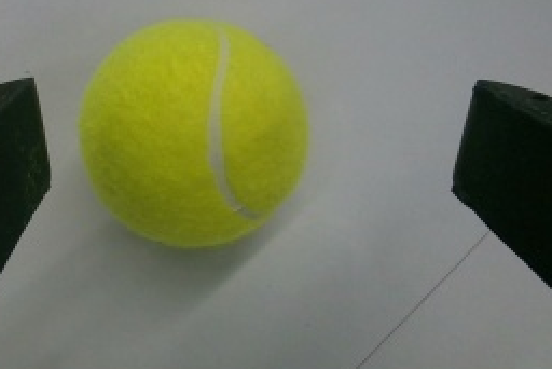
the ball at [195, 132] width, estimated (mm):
60
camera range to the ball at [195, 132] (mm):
109
